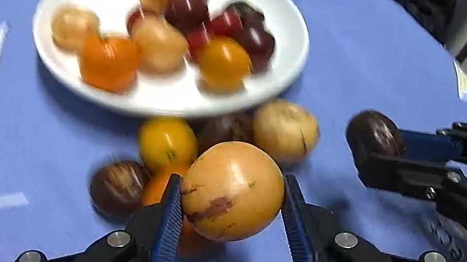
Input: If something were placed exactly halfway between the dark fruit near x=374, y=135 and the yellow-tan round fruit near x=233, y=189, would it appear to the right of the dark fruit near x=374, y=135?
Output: no
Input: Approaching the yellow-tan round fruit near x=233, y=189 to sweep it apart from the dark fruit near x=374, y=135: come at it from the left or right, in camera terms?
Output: right
